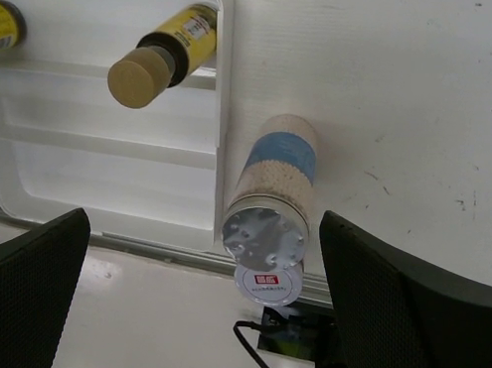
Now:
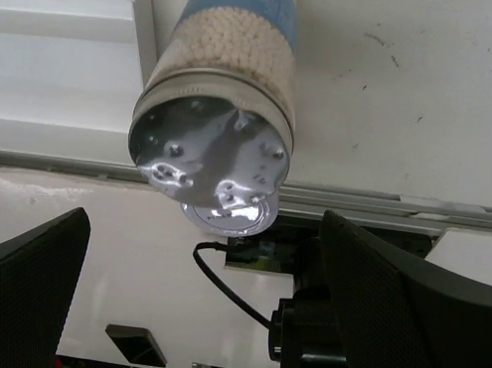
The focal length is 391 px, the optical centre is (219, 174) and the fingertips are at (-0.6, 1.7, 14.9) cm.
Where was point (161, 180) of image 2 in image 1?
[235, 251]
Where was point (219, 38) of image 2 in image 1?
[271, 177]
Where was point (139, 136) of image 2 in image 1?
[227, 225]
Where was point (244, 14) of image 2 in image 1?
[285, 164]
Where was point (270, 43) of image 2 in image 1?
[299, 181]
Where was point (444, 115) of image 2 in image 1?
[426, 230]
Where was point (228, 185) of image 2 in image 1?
[272, 257]
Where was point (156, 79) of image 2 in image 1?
[238, 197]
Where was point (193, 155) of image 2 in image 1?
[255, 238]
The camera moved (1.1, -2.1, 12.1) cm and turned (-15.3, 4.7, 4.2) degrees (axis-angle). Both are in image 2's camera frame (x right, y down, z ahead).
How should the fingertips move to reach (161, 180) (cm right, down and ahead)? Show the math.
In image 1: (235, 251)
Lens distortion: small
Corrected for the turn = (235, 251) rotated by (15.3, -4.7, -4.2) degrees = (204, 145)
Disparity in x = 204 - 161 = 43 px
Pixels from centre = 204 - 219 = -15 px
Depth = (focal length * move right - pixels from centre * move ahead) / disparity = (391 * 1.1 - (-15) * 12.1) / 43 = (430.1 - (-181.5)) / 43 = 611.6 / 43 = 14.2 cm
Right of the camera = (x - centre x) * depth / focal length = (161 - 219) * 14.2 / 391 = -2.1 cm
Down from the camera = (y - centre y) * depth / focal length = (180 - 174) * 14.2 / 391 = 0.2 cm
Offset = (right, down, depth) - fingertips = (-2.1, 0.2, 14.2) - (-0.6, 1.7, 14.9) = (-1.5, -1.5, -0.7) cm
Would closing now pinch that exact spot? maybe
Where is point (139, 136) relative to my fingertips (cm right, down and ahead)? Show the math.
In image 1: (227, 225)
Lens distortion: small
Corrected for the turn = (227, 225) rotated by (15.3, -4.7, -4.2) degrees = (195, 120)
Disparity in x = 195 - 139 = 56 px
Pixels from centre = 195 - 219 = -24 px
Depth = (focal length * move right - pixels from centre * move ahead) / disparity = (391 * 1.1 - (-24) * 12.1) / 56 = (430.1 - (-290.4)) / 56 = 720.5 / 56 = 12.9 cm
Right of the camera = (x - centre x) * depth / focal length = (139 - 219) * 12.9 / 391 = -2.6 cm
Down from the camera = (y - centre y) * depth / focal length = (136 - 174) * 12.9 / 391 = -1.3 cm
Offset = (right, down, depth) - fingertips = (-2.6, -1.3, 12.9) - (-0.6, 1.7, 14.9) = (-2.0, -3.0, -2.0) cm
Would closing now pinch that exact spot? no
